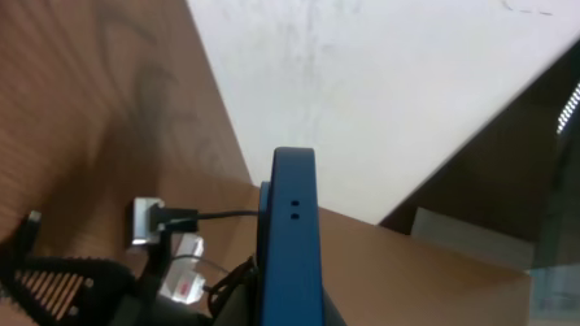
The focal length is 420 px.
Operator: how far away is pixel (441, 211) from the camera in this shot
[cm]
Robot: Around 112.2 cm.
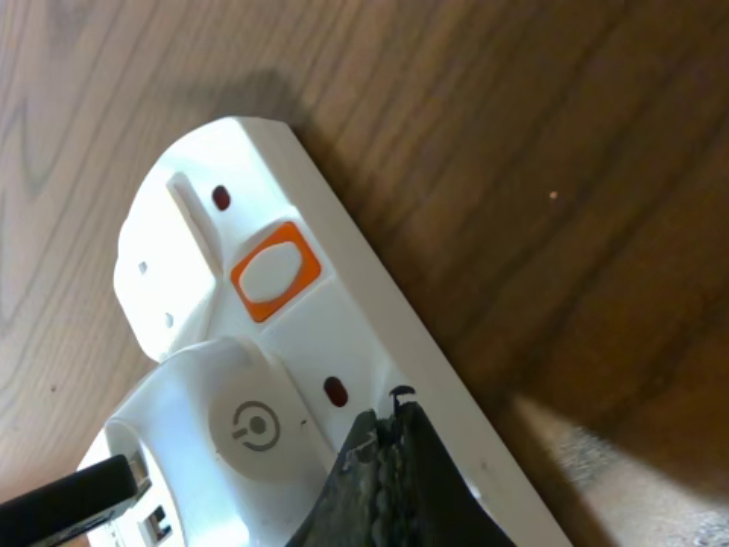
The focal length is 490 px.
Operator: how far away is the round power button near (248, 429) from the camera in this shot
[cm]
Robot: Around 8.9 cm.
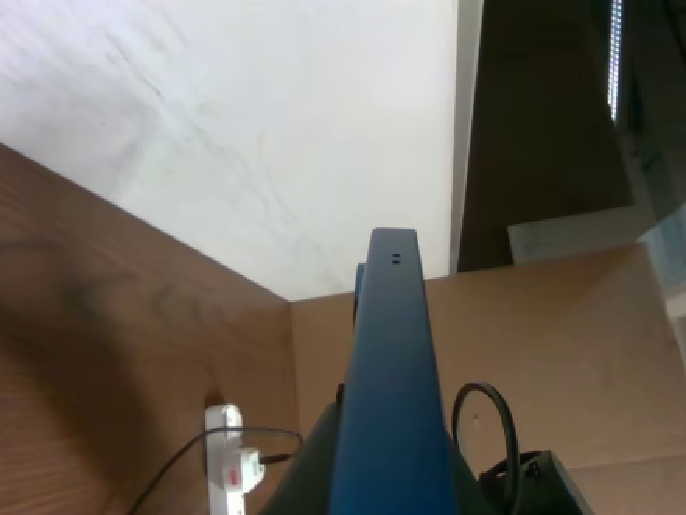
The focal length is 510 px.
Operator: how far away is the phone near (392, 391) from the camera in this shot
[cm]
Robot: Around 8.2 cm.
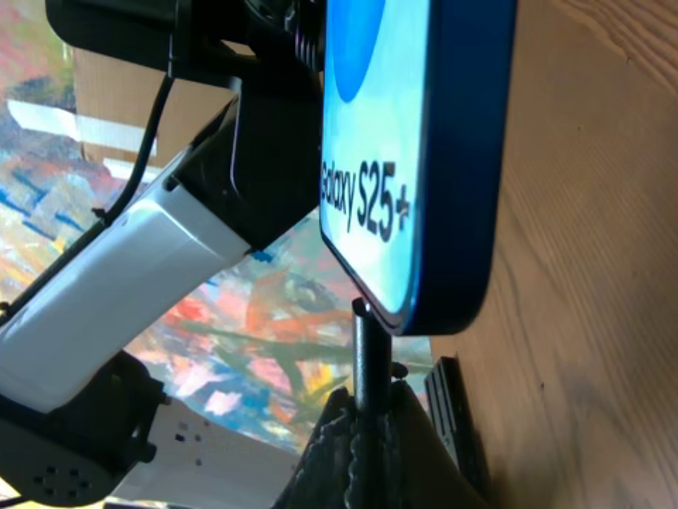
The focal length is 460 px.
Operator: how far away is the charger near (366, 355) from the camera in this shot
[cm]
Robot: Around 8.5 cm.
